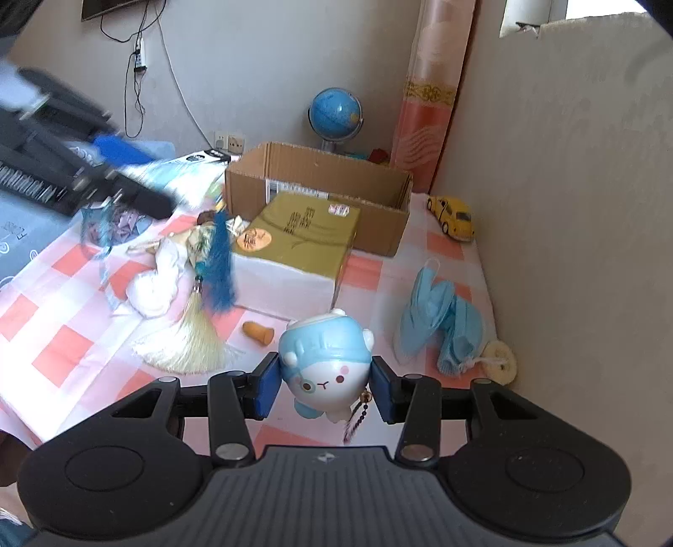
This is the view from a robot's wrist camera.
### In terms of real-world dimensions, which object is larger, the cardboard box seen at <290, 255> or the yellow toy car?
the cardboard box

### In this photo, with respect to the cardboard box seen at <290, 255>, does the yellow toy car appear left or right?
right

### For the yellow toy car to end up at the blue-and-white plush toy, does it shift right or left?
left

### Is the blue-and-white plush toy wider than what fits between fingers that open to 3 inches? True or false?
false

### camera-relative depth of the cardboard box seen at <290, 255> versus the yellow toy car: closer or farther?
closer

